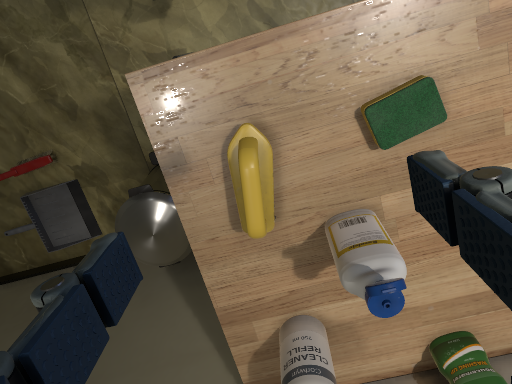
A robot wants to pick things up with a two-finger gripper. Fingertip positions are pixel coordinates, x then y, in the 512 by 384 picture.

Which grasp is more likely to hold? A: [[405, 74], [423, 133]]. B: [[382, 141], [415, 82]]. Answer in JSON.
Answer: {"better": "A", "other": "too_narrow"}

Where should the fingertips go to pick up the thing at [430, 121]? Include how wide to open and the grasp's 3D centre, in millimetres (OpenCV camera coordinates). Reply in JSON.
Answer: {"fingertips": [[388, 82], [412, 139]], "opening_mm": 88, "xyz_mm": [199, -110, 574]}

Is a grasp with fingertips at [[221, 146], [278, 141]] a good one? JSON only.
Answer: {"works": false, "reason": "off_balance"}

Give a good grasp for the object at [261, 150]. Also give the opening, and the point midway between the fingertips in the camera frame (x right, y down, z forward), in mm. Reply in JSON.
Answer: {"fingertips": [[226, 192], [279, 188]], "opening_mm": 72, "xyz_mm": [-4, -2, 570]}

